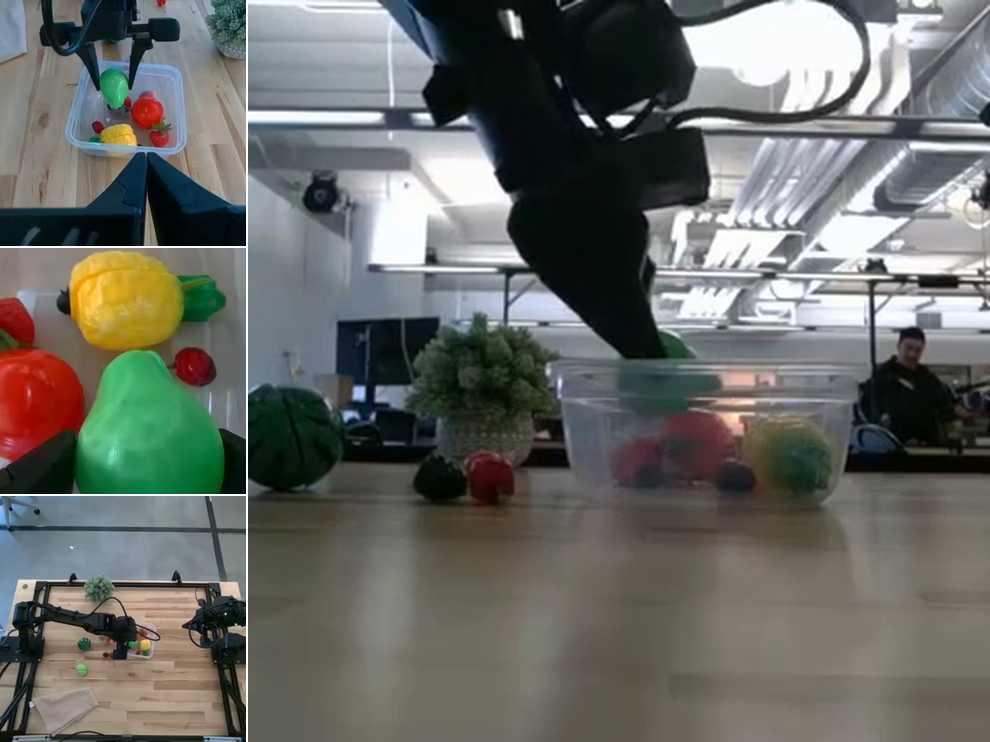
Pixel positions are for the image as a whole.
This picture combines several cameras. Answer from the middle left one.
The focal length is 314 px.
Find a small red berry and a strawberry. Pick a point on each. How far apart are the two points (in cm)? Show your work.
Small red berry: at (196, 367), depth ≈ 16.6 cm
Strawberry: at (8, 319), depth ≈ 16.1 cm
Gap across the image ≈ 10.1 cm
Depth gap = 16.6 − 16.1 = 0.5 cm
Straight-line distance = √(gap across the image² + depth gap²) = √(10.1² + 0.5²) = 10.1 cm
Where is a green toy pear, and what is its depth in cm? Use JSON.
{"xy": [147, 441], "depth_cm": 8.6}
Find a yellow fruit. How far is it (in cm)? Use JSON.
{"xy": [124, 300], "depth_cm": 13.8}
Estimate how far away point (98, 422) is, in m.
0.09
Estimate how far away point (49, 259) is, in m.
0.20
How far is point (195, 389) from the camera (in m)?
0.18
